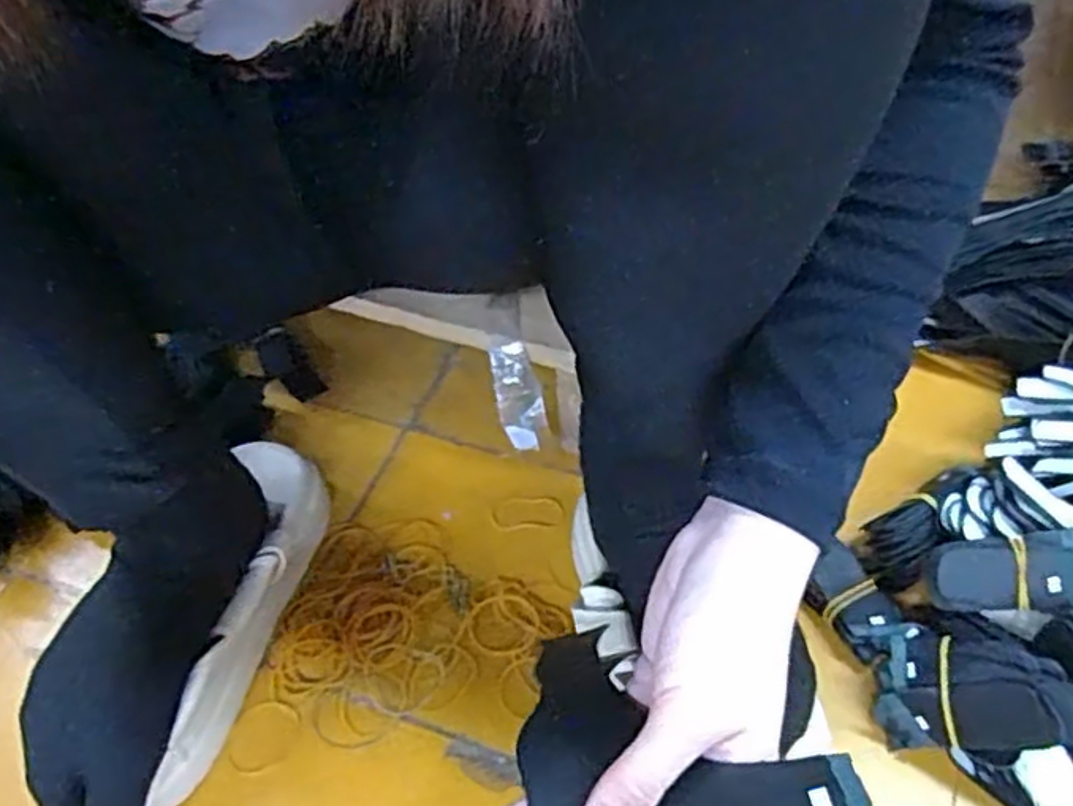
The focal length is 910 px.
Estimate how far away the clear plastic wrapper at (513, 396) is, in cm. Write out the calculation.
Opposite edges: (509, 341), (529, 452)
Real size ≈ 7.1 cm
Size in pixels = √((529 - 509)² + (452 - 341)²) = 113 px
Depth = focal length · real size / size in pixels = 910 · 7.1 / 113 = 57.2 cm
